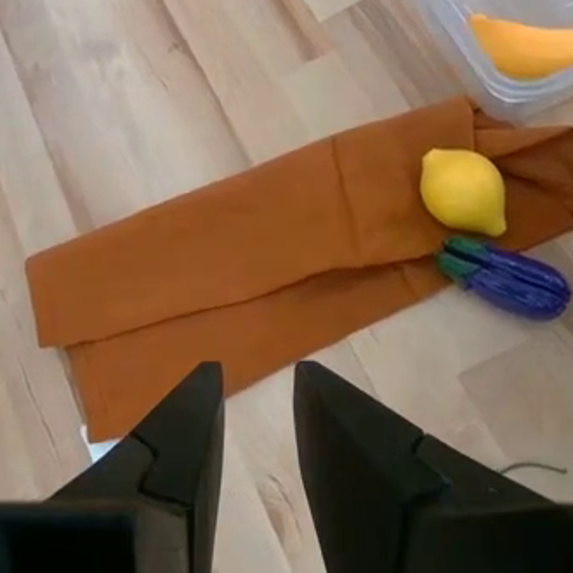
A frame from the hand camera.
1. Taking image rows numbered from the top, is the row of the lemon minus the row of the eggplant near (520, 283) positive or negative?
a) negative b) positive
a
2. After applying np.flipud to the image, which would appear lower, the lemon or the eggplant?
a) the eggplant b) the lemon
b
